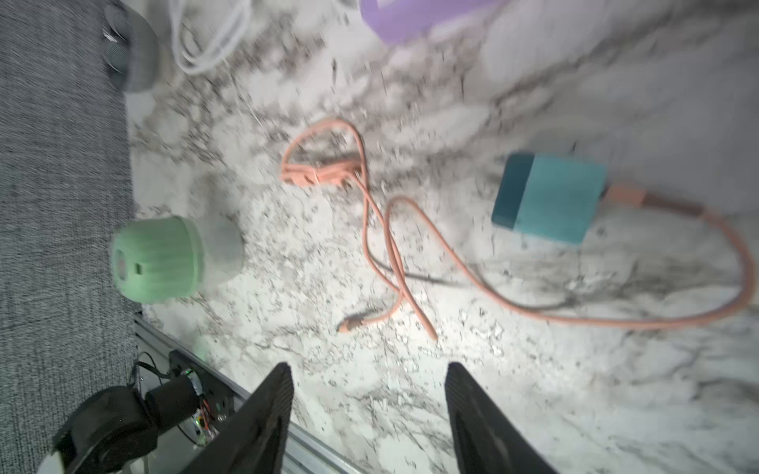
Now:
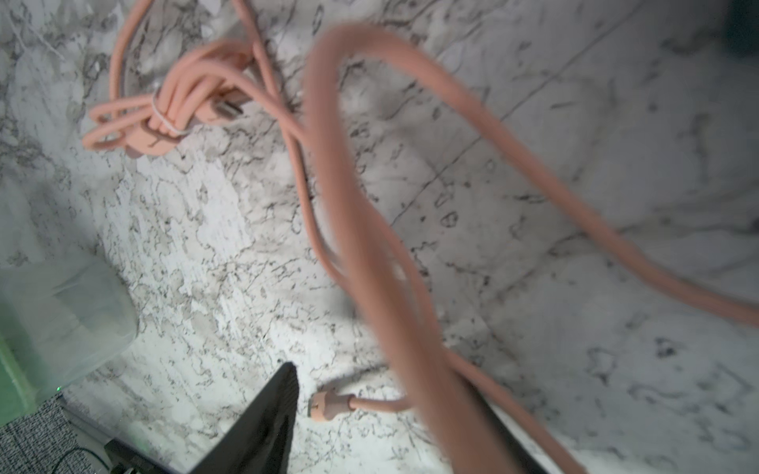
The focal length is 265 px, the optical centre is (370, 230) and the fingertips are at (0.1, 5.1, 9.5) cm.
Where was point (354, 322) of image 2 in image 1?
[372, 285]
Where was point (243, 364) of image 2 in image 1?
[305, 301]
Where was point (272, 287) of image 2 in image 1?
[336, 261]
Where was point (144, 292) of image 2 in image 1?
[255, 249]
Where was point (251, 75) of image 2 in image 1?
[357, 173]
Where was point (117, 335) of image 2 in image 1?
[221, 272]
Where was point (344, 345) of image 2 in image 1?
[364, 296]
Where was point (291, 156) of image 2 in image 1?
[364, 206]
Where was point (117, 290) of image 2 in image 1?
[237, 244]
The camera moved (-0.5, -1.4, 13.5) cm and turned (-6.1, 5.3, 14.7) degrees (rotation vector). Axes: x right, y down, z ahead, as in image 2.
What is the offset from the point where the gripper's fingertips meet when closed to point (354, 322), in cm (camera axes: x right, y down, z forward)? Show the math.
Same point in image 1: (372, 285)
Lens distortion: small
With the camera's turn undone = (372, 285) rotated by (6.1, -5.3, -14.7) degrees = (358, 257)
Disparity in y = 257 - 322 = -65 px
Pixels from centre = 257 - 230 = 27 px
Depth = (focal length * move down - pixels from centre * move ahead) / disparity = (265 * (-1.4) - 27 * 13.5) / (-65) = (-371 - 364.5) / (-65) = -735.5 / (-65) = 11.3 cm
Right of the camera ~ -0.7 cm
Down from the camera ~ 3.7 cm
Offset = (right, down, depth) - fingertips = (-0.7, 3.7, 11.3) - (0.1, 5.1, 9.5) = (-0.8, -1.4, 1.8) cm
Would the fingertips close on that exact spot? no
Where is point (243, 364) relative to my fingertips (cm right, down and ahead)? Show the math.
Same point in image 1: (305, 301)
Lens distortion: small
With the camera's turn undone = (305, 301) rotated by (6.1, -5.3, -14.7) degrees = (297, 290)
Disparity in y = 290 - 364 = -74 px
Pixels from centre = 290 - 230 = 60 px
Depth = (focal length * move down - pixels from centre * move ahead) / disparity = (265 * (-1.4) - 60 * 13.5) / (-74) = (-371 - 810) / (-74) = -1181 / (-74) = 16.0 cm
Right of the camera ~ -7.6 cm
Down from the camera ~ 7.5 cm
Offset = (right, down, depth) - fingertips = (-7.6, 7.5, 16.0) - (0.1, 5.1, 9.5) = (-7.7, 2.4, 6.5) cm
Would the fingertips close on that exact spot? no
